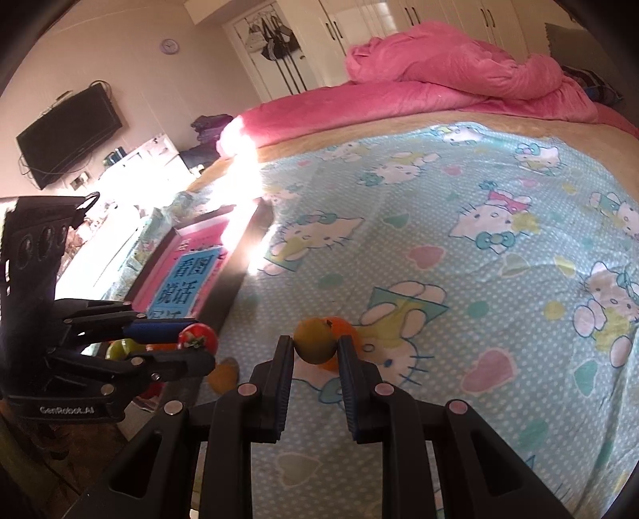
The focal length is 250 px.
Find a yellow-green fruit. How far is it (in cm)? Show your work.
Pixel: (316, 345)
Endpoints: (305, 319), (322, 362)
Size in the image = √((322 - 305)² + (362 - 319)²) = 46 px
Physical size ≈ 2.3 cm
Depth = focal length × physical size / size in the image = 250 × 2.3 / 46 = 12.5 cm
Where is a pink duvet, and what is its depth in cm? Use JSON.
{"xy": [402, 89], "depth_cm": 50.1}
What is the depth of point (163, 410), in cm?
6.2
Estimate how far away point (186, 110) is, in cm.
165.3
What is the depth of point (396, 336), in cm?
16.8
